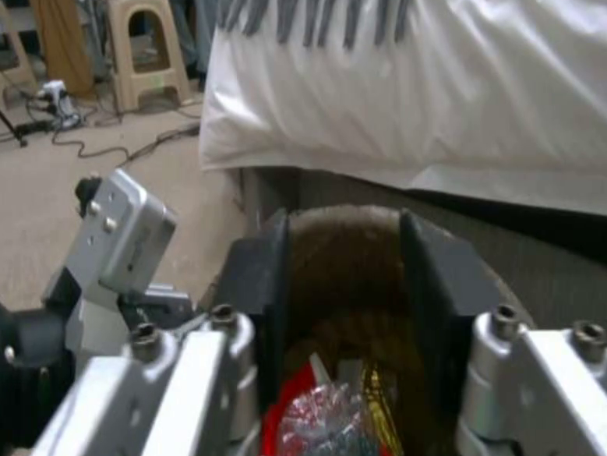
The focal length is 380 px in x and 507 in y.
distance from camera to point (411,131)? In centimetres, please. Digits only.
58.4
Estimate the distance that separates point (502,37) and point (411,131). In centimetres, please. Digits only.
15.7
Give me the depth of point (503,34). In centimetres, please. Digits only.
46.7
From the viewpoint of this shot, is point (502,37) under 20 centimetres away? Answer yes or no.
no
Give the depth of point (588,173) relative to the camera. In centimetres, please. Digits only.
46.2
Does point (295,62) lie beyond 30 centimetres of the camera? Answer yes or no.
yes
